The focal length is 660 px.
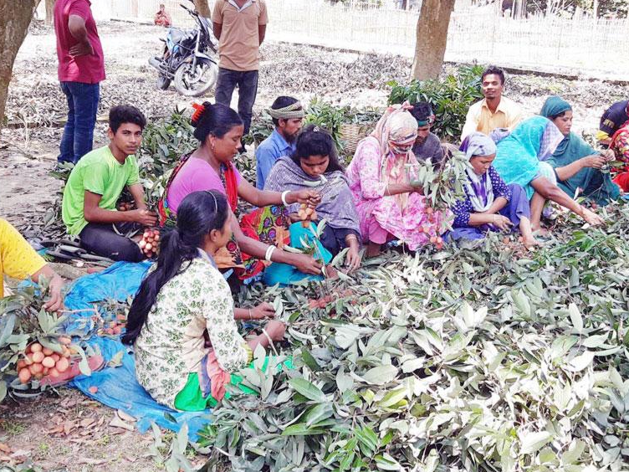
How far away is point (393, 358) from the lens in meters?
2.38

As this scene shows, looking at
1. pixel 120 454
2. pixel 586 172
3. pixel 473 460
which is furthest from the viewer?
pixel 586 172

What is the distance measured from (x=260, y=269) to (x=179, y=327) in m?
1.18

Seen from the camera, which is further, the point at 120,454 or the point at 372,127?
the point at 372,127

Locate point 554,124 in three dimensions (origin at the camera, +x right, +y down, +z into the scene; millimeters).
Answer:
(1695, -790, 4672)

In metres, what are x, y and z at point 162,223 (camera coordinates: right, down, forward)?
(-0.91, -0.07, 3.97)

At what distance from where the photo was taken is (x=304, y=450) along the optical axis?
84.3 inches

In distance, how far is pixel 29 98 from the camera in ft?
26.2

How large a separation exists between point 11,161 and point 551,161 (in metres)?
4.65

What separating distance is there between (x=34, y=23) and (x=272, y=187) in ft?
53.5

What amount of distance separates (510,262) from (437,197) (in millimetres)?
532

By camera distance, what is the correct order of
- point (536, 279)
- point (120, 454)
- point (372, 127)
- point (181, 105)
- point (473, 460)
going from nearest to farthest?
1. point (473, 460)
2. point (120, 454)
3. point (536, 279)
4. point (372, 127)
5. point (181, 105)

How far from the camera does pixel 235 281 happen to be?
358 centimetres

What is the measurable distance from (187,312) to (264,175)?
6.36 feet

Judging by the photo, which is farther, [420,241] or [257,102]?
[257,102]

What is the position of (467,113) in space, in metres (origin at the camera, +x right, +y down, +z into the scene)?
(1.32, -1.06, 5.70)

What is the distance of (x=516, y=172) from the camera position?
14.3ft

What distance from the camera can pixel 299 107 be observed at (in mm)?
4342

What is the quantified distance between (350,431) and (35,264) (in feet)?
4.57

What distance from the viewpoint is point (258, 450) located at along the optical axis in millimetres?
2143

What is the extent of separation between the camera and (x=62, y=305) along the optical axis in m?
2.48

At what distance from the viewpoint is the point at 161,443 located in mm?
2356

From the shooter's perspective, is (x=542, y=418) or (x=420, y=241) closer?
(x=542, y=418)
